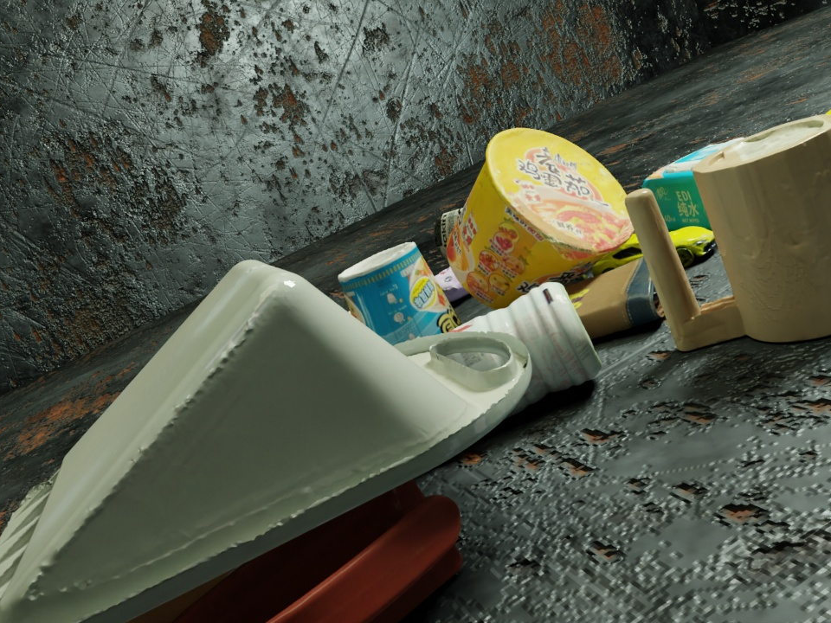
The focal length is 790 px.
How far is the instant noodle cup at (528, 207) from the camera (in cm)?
67.7
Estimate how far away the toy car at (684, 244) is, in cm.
67.1
